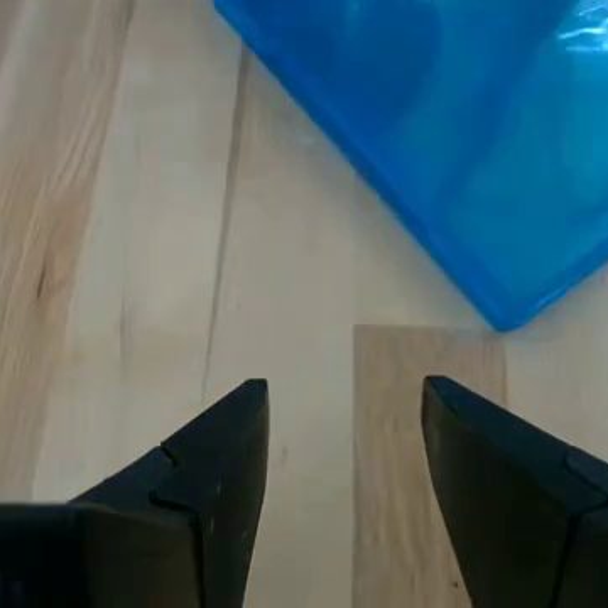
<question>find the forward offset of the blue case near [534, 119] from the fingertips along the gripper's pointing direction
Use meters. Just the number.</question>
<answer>0.119</answer>
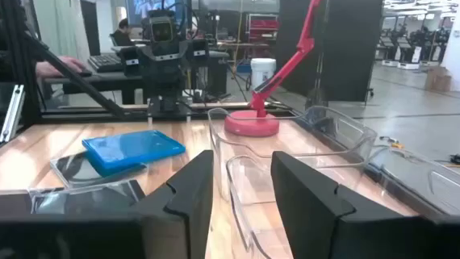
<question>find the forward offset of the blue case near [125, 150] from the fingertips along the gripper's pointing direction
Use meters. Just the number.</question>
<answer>0.354</answer>
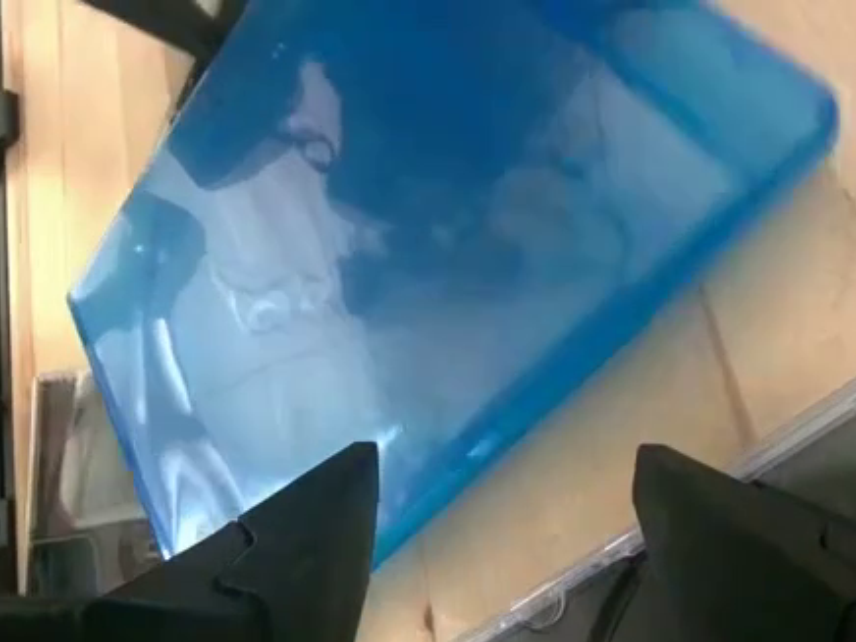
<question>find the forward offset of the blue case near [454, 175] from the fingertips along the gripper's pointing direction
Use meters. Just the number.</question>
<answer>0.047</answer>
